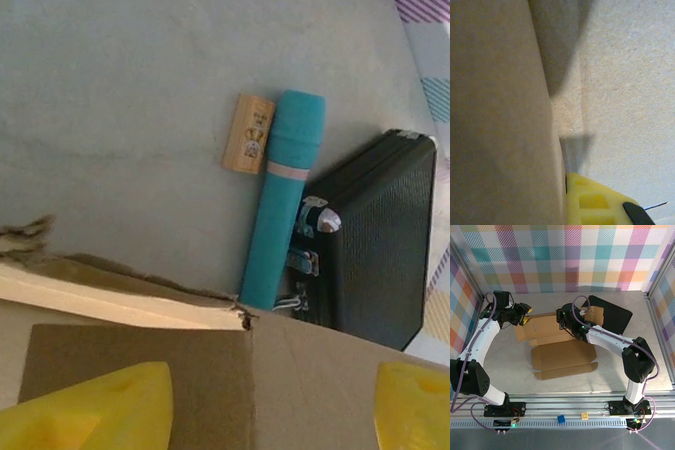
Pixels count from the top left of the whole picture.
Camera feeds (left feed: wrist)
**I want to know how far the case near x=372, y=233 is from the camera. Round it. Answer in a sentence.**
The case near x=372, y=233 sits about 18 inches away.

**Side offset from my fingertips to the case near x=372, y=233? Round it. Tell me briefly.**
From here, 4 inches right.

